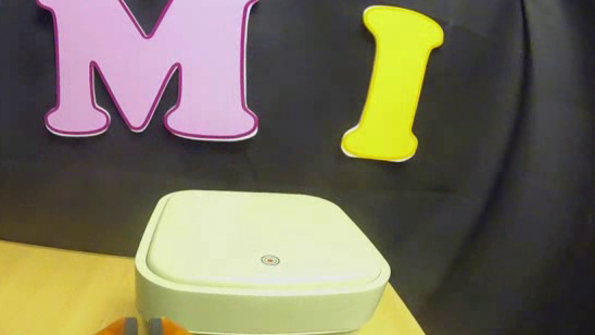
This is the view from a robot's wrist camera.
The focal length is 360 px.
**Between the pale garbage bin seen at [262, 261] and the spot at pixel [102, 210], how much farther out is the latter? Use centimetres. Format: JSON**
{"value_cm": 32.2}

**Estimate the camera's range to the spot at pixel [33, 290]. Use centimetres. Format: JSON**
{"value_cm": 47.7}

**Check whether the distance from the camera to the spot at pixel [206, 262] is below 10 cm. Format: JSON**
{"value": false}

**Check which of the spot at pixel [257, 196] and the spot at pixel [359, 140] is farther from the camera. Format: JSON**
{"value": "spot at pixel [359, 140]"}

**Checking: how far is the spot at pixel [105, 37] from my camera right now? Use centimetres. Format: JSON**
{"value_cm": 43.5}

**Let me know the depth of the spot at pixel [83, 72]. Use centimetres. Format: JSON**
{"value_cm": 44.7}

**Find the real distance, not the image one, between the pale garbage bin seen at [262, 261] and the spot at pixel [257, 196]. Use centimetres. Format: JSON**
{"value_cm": 15.8}

